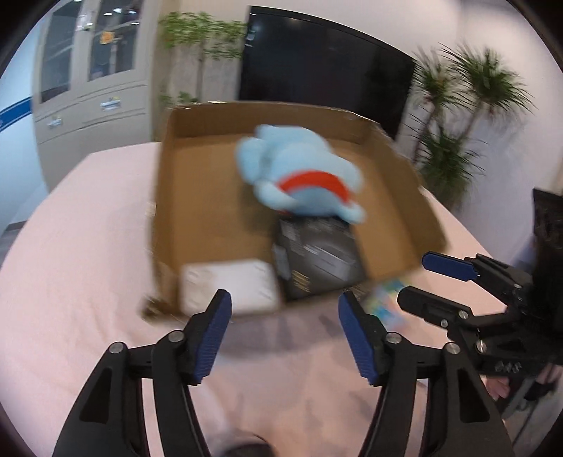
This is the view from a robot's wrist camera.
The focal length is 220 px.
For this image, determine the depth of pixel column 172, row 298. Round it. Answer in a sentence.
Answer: I'd estimate 0.19 meters.
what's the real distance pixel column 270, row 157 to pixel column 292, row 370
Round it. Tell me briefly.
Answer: Roughly 0.25 meters in a straight line.
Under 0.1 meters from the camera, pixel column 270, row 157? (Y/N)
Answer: N
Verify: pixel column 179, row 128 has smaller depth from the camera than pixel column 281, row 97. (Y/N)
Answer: Y
